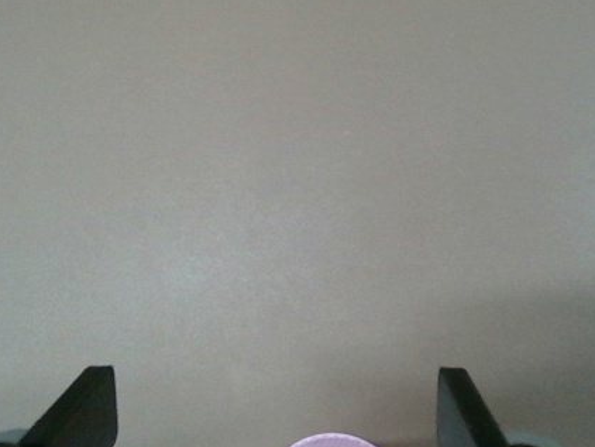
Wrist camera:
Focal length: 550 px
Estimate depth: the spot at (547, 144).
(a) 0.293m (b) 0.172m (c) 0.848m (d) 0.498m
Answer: a
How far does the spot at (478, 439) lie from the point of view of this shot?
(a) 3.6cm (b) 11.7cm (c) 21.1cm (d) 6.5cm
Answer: b
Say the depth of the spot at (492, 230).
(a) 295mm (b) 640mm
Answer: a
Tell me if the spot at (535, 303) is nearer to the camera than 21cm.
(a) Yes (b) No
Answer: b
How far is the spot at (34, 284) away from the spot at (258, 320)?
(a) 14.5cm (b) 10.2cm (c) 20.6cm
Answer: a
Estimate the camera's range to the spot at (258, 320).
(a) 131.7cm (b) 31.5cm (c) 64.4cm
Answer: b
